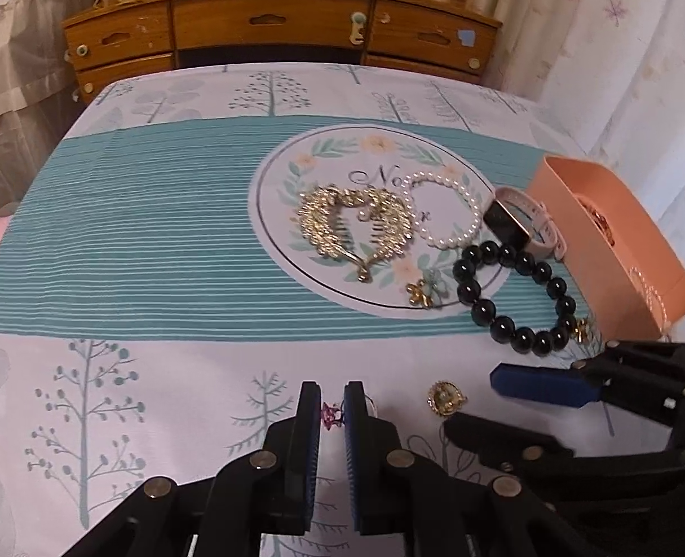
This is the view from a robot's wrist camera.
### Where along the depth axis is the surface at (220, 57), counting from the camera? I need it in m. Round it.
About 0.73 meters

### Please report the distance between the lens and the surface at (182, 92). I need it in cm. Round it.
About 33 centimeters

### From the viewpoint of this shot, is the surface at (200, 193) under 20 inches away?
Yes

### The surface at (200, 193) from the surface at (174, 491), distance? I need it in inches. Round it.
About 8 inches

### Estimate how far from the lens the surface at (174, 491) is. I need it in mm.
About 61 millimeters

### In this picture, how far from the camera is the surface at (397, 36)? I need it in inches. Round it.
About 28 inches

